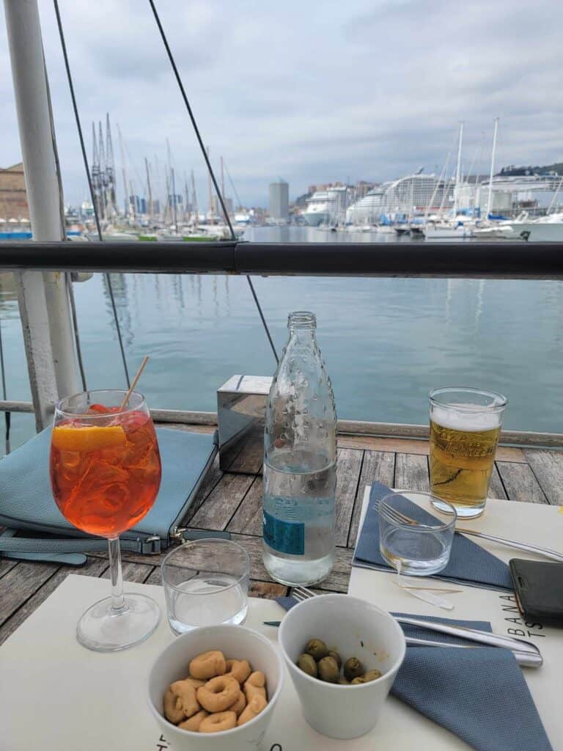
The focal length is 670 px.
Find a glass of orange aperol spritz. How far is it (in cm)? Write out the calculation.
Location: (108, 499)
Edges: (99, 393), (119, 647)
Span in the image = √((119 - 99)² + (647 - 393)²) = 255 px
Physical span ≈ 20.1 cm
Depth = focal length × physical span / span in the image = 670 × 20.1 / 255 = 52.8 cm
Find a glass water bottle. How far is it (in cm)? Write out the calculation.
Location: (300, 462)
Edges: (297, 584), (302, 313)
Span in the image = √((302 - 297)² + (584 - 313)²) = 271 px
Physical span ≈ 26.2 cm
Depth = focal length × physical span / span in the image = 670 × 26.2 / 271 = 64.8 cm
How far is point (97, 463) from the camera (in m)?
0.509
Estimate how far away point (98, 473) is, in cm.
51.2
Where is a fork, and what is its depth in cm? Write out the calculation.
Location: (461, 631)
Edges: (292, 593), (542, 658)
Span in the image = √((542 - 292)² + (658 - 593)²) = 258 px
Physical span ≈ 19.9 cm
Depth = focal length × physical span / span in the image = 670 × 19.9 / 258 = 51.7 cm
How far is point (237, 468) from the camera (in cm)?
87.8
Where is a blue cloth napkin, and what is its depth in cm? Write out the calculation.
Location: (460, 556)
Edges: (364, 523), (511, 580)
Span in the image = √((511 - 364)² + (580 - 523)²) = 158 px
Physical span ≈ 14.9 cm
Depth = focal length × physical span / span in the image = 670 × 14.9 / 158 = 63.2 cm
